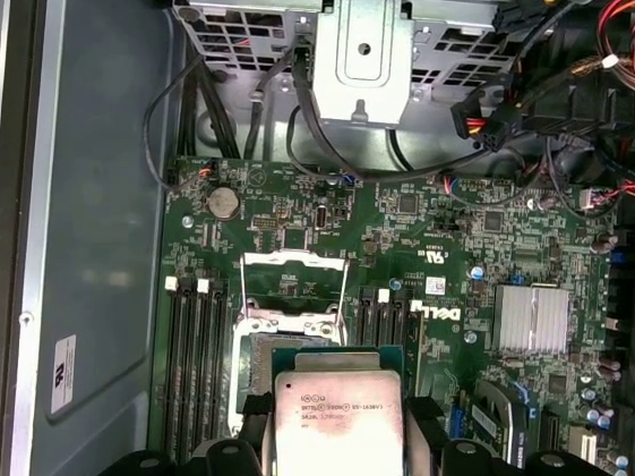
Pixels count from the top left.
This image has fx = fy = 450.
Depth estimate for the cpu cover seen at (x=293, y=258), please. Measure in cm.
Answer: 29.9 cm.
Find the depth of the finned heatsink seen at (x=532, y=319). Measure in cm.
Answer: That's 29.3 cm.
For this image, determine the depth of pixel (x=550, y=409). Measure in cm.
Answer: That's 30.4 cm.
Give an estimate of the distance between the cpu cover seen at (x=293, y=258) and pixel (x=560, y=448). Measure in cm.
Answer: Around 22.1 cm.
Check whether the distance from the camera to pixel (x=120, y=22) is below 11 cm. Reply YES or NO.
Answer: NO
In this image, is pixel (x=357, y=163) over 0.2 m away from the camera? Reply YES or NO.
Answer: YES
